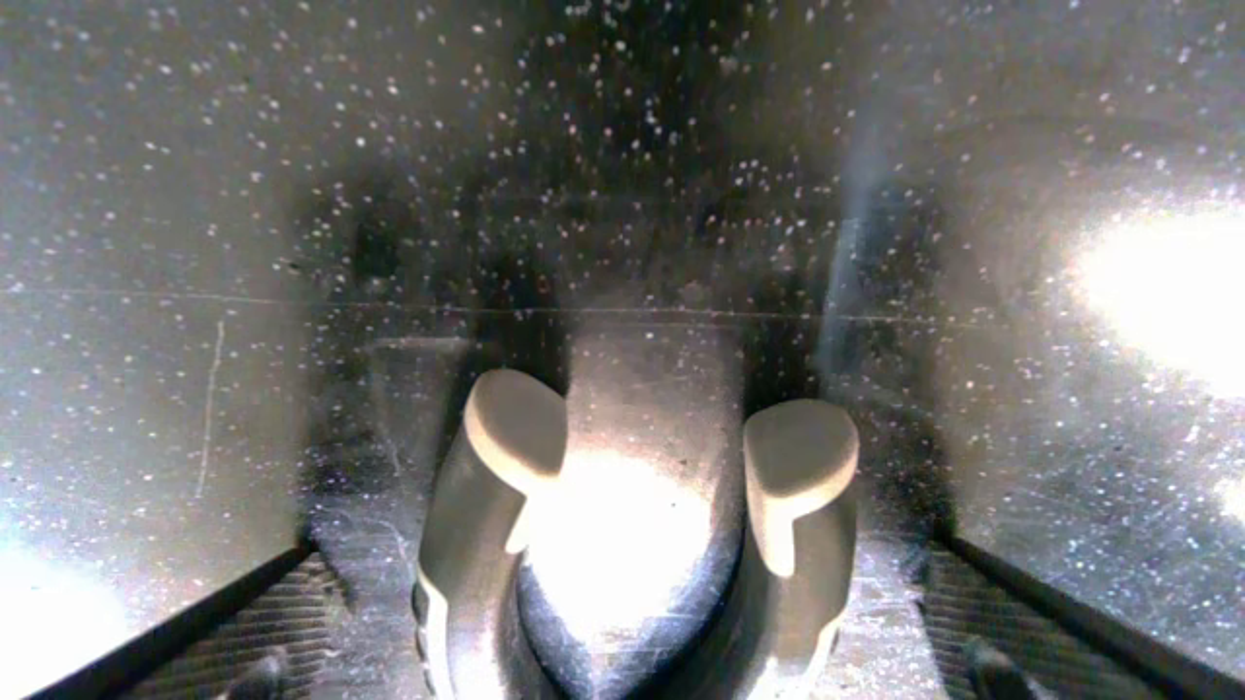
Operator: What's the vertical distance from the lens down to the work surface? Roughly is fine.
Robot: 66 millimetres
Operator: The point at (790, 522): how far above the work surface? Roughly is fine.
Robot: 16 millimetres
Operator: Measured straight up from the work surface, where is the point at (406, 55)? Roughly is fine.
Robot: 0 millimetres
